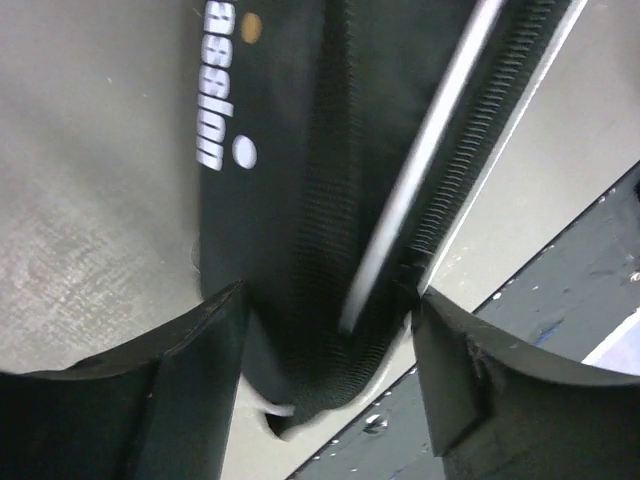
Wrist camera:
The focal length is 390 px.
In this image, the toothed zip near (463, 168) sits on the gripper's right.
